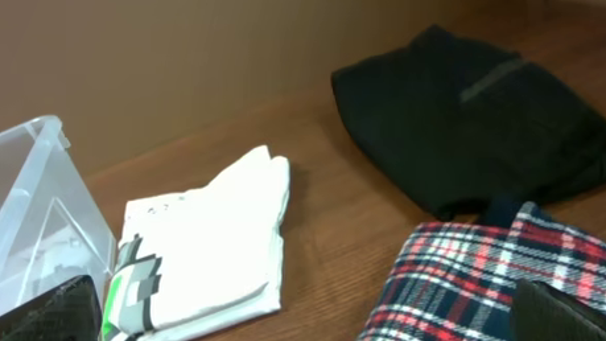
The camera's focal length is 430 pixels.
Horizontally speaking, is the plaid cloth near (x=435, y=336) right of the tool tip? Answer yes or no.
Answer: yes
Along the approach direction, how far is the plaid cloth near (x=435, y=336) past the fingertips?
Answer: 77 mm
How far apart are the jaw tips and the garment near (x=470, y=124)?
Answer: 288 mm
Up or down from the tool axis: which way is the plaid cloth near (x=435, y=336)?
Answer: down
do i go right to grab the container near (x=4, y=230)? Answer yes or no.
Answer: no
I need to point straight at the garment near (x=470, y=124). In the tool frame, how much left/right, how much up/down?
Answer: 125 mm right / 61 mm down
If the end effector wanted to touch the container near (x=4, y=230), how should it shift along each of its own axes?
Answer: 174 mm left / 72 mm down / 122 mm forward
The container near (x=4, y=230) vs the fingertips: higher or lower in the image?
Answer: higher
